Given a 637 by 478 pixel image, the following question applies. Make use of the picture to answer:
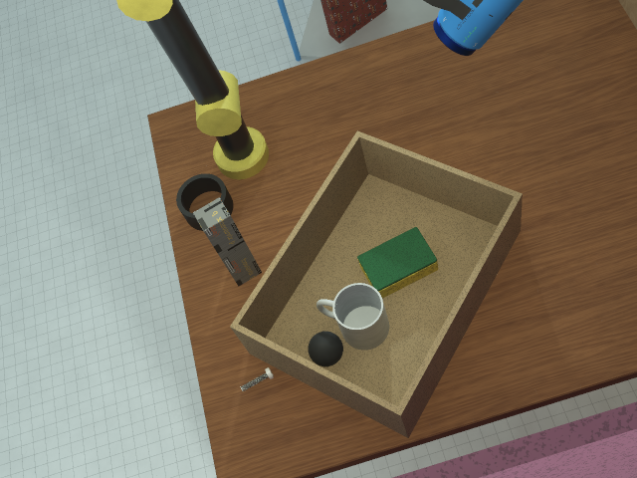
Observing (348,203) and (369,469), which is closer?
(348,203)

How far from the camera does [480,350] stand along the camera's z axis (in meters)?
1.326

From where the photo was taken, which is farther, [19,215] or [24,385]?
[19,215]

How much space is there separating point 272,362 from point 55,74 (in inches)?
73.67

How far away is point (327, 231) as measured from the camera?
145.7 centimetres

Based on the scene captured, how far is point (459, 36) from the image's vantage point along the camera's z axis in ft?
4.260

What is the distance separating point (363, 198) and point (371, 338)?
28.7 cm

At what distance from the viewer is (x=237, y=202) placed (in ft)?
5.068

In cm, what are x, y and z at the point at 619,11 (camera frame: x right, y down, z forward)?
(57.2, -43.2, 158.9)

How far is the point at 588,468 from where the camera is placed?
739mm

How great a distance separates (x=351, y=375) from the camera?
4.402 ft

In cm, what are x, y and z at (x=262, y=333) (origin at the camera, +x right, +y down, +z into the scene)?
(-9.3, 15.5, 138.4)

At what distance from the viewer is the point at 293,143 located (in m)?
1.585

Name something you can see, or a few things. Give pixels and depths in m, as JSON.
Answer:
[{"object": "mug", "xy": [358, 314], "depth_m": 1.386}, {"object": "jar", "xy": [473, 24], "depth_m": 1.280}]

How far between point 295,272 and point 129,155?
137.7 cm

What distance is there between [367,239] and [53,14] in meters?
2.025

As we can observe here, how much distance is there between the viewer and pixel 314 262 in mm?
1452

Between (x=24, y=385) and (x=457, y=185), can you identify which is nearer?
(x=457, y=185)
